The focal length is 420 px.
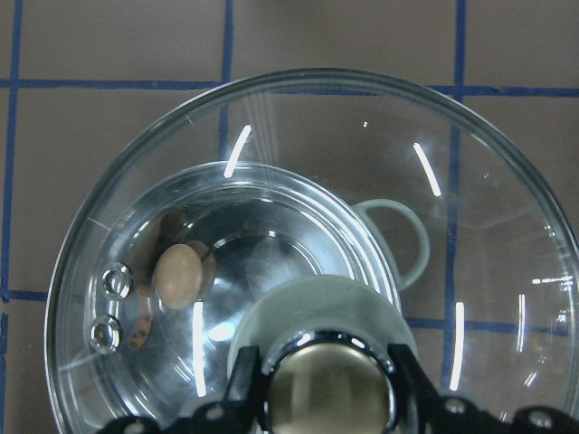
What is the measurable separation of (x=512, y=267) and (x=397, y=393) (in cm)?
31.2

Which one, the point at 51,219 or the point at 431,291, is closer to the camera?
the point at 431,291

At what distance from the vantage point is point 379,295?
16.8cm

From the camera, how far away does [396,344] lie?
153 millimetres

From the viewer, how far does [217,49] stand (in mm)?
443

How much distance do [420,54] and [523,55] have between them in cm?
10.1

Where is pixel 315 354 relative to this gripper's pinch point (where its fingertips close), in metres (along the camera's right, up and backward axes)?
(-0.004, 0.013, 0.021)

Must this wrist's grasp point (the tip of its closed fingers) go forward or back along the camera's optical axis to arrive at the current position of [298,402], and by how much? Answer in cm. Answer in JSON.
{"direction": "back", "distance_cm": 2.3}

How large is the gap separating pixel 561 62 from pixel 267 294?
1.340 feet

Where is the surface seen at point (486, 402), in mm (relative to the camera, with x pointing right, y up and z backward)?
(166, -164, -363)

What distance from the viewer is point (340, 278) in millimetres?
170

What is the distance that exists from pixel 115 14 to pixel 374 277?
399 millimetres

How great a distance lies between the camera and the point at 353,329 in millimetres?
144

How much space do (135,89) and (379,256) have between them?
32.9 cm

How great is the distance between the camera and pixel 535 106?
1.357 feet

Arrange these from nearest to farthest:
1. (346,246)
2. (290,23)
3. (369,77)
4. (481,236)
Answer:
1. (369,77)
2. (346,246)
3. (481,236)
4. (290,23)

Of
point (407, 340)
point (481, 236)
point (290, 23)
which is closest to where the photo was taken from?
point (407, 340)

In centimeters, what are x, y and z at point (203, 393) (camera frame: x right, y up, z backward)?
(-5.5, -10.7, -24.8)

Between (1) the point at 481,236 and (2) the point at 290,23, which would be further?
(2) the point at 290,23

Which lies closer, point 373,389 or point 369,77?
point 373,389

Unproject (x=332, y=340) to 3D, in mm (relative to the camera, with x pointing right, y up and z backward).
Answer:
(13, -42, -140)

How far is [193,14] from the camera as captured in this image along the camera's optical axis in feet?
1.462

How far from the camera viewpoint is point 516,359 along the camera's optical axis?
380 millimetres

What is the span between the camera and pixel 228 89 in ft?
0.657

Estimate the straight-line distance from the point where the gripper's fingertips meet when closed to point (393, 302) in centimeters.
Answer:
12.4

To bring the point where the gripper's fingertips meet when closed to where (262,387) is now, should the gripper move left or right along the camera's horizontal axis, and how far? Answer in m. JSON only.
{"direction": "left", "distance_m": 0.022}

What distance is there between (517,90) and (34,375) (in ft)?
1.935
